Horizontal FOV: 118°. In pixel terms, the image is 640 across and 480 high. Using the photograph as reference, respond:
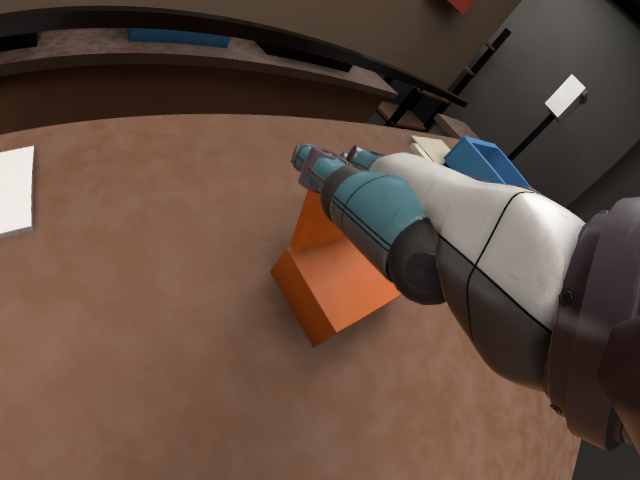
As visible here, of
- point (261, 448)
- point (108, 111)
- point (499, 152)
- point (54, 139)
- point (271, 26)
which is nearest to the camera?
point (261, 448)

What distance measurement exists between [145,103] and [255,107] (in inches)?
24.26

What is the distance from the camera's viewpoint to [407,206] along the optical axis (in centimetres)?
10.2

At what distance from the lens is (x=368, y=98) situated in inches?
79.74

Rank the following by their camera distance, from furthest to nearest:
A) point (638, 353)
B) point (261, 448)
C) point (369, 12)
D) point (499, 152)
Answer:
point (499, 152) > point (369, 12) > point (261, 448) > point (638, 353)

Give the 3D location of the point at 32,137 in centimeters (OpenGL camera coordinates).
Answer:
(-38.5, 13.7, -27.3)

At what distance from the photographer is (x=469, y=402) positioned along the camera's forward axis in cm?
38.0

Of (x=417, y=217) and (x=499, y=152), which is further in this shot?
(x=499, y=152)

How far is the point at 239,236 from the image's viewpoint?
36.2 cm

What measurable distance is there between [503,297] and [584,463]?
317.5 centimetres

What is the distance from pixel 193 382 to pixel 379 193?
23.7cm

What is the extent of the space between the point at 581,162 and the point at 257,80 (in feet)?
8.037

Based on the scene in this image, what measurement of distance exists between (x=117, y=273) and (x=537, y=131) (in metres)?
2.288

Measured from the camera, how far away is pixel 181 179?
14.43 inches

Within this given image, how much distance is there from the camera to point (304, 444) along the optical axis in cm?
25.4

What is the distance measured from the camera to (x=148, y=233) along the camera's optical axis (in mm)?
303

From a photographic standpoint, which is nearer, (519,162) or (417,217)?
(417,217)

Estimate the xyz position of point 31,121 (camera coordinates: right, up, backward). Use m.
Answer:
(-1.199, 0.493, -0.827)

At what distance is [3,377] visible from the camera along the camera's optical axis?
5.72 inches

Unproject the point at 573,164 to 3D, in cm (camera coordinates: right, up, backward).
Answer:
(204.3, 60.8, -187.0)

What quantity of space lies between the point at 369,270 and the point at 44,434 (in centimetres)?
37.6

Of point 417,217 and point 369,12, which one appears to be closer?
point 417,217

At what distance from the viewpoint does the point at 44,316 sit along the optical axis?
197 mm
